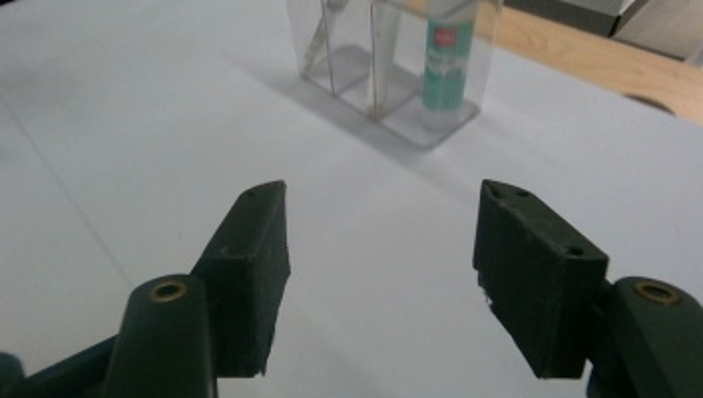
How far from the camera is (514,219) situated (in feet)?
0.28

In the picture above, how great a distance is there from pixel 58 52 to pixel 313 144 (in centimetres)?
27.1

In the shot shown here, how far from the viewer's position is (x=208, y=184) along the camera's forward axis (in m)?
0.26

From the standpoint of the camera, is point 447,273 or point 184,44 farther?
point 184,44

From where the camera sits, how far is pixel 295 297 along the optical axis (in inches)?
8.07

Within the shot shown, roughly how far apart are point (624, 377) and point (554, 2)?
1765 millimetres

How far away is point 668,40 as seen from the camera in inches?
56.12

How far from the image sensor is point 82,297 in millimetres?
212

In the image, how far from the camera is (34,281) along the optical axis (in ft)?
0.72

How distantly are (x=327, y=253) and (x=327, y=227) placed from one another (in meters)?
0.02

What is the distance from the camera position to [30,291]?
216mm

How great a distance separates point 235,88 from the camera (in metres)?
0.32

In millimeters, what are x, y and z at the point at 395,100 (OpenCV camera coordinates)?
(26, -58, 255)

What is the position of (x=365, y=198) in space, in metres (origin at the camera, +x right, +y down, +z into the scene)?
(0.008, -0.001, 0.242)

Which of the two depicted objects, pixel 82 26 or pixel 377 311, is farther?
pixel 82 26

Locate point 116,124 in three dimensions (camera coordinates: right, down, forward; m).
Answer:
(-0.166, -0.053, 0.301)

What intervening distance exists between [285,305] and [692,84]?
338mm

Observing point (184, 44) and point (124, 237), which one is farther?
point (184, 44)

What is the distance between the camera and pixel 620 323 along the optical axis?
0.07 meters

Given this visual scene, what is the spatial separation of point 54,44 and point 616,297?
1.534 ft

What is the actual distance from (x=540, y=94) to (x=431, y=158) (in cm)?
9.9

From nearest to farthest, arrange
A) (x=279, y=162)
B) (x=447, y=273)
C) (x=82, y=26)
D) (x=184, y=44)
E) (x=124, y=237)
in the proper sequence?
1. (x=447, y=273)
2. (x=124, y=237)
3. (x=279, y=162)
4. (x=184, y=44)
5. (x=82, y=26)

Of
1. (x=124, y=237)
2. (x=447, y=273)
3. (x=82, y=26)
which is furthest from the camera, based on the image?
(x=82, y=26)
